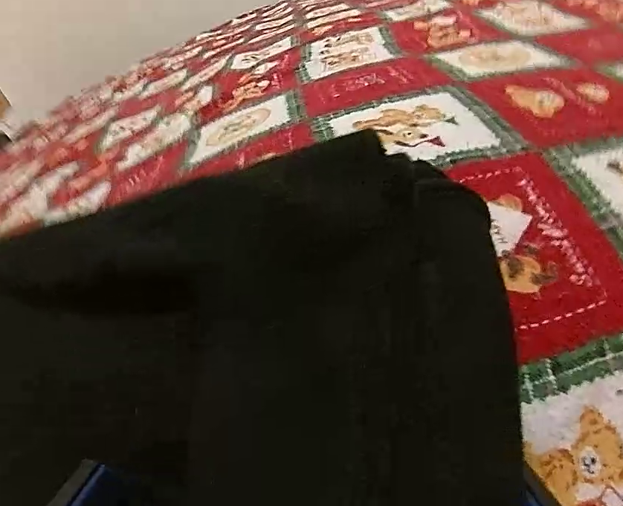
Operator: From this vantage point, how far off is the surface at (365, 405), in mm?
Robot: Estimated at 94 millimeters.
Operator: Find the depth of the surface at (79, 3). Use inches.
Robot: Its depth is about 70.6 inches.
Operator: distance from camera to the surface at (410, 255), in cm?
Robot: I'd estimate 11.7 centimeters.
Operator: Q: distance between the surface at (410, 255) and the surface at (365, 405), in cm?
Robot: Just about 4.2 centimeters.
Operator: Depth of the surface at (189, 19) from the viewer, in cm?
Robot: 196.9 centimeters from the camera.
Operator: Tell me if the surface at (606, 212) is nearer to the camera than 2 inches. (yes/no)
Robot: no
